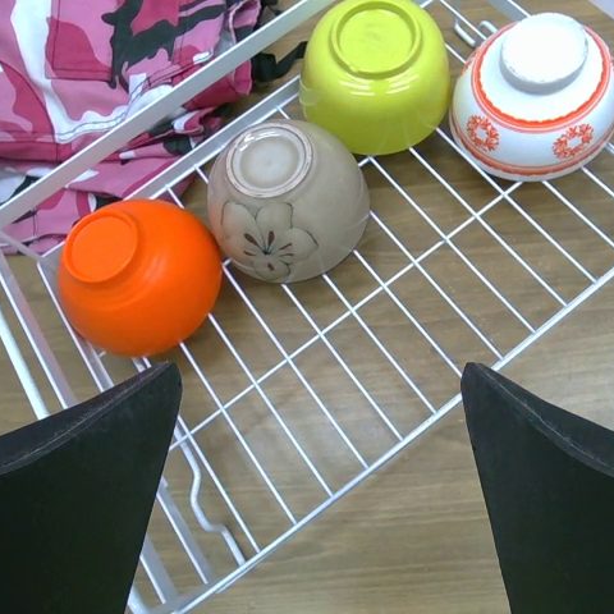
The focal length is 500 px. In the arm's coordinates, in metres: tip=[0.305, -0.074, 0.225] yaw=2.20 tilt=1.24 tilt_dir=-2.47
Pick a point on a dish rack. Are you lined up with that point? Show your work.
Dish rack: pixel (440, 307)
Spot straight below the gripper: (365, 448)
Gap right in the picture ≈ 0.055 m
Gap up in the picture ≈ 0.098 m
Picture right, in the arm's axes = (cos(yaw), sin(yaw)) = (cos(2.20), sin(2.20)) = (-0.589, 0.808)
Picture up, in the arm's axes = (-sin(yaw), cos(yaw)) = (-0.808, -0.589)
Move = gap right · picture right + gap up · picture up = 0.055 · (-0.589, 0.808) + 0.098 · (-0.808, -0.589) = (-0.112, -0.013) m
New position = tip + move = (0.305, -0.074) + (-0.112, -0.013) = (0.193, -0.087) m
Length of the move = √((-0.112)² + (-0.013)²) = 0.113 m
Lined up (within 0.02 m)? 0.113 ≥ 0.02, so no
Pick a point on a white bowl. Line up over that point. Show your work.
White bowl: pixel (536, 96)
Spot straight below the gripper: (365, 448)
Gap right in the picture ≈ 0.113 m
Gap up in the picture ≈ 0.194 m
Picture right, in the arm's axes = (cos(yaw), sin(yaw)) = (cos(2.20), sin(2.20)) = (-0.589, 0.808)
Picture up, in the arm's axes = (-sin(yaw), cos(yaw)) = (-0.808, -0.589)
Move = gap right · picture right + gap up · picture up = 0.113 · (-0.589, 0.808) + 0.194 · (-0.808, -0.589) = (-0.223, -0.023) m
New position = tip + move = (0.305, -0.074) + (-0.223, -0.023) = (0.082, -0.097) m
Length of the move = √((-0.223)² + (-0.023)²) = 0.224 m
Lined up to begin with (within 0.02 m)? 0.224 ≥ 0.02, so no
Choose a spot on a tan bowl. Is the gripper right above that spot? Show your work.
Tan bowl: pixel (289, 198)
Spot straight below the gripper: (365, 448)
Gap right in the picture ≈ -0.035 m
Gap up in the picture ≈ 0.130 m
Picture right, in the arm's axes = (cos(yaw), sin(yaw)) = (cos(2.20), sin(2.20)) = (-0.589, 0.808)
Picture up, in the arm's axes = (-sin(yaw), cos(yaw)) = (-0.808, -0.589)
Move = gap right · picture right + gap up · picture up = -0.035 · (-0.589, 0.808) + 0.130 · (-0.808, -0.589) = (-0.084, -0.105) m
New position = tip + move = (0.305, -0.074) + (-0.084, -0.105) = (0.221, -0.179) m
Length of the move = √((-0.084)² + (-0.105)²) = 0.134 m
Lined up (within 0.02 m)? 0.134 ≥ 0.02, so no
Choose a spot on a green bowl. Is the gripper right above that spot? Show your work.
Green bowl: pixel (376, 70)
Spot straight below the gripper: (365, 448)
Gap right in the picture ≈ 0.017 m
Gap up in the picture ≈ 0.220 m
Picture right, in the arm's axes = (cos(yaw), sin(yaw)) = (cos(2.20), sin(2.20)) = (-0.589, 0.808)
Picture up, in the arm's axes = (-sin(yaw), cos(yaw)) = (-0.808, -0.589)
Move = gap right · picture right + gap up · picture up = 0.017 · (-0.589, 0.808) + 0.220 · (-0.808, -0.589) = (-0.188, -0.116) m
New position = tip + move = (0.305, -0.074) + (-0.188, -0.116) = (0.117, -0.190) m
Length of the move = √((-0.188)² + (-0.116)²) = 0.221 m
Lined up (within 0.02 m)? 0.221 ≥ 0.02, so no
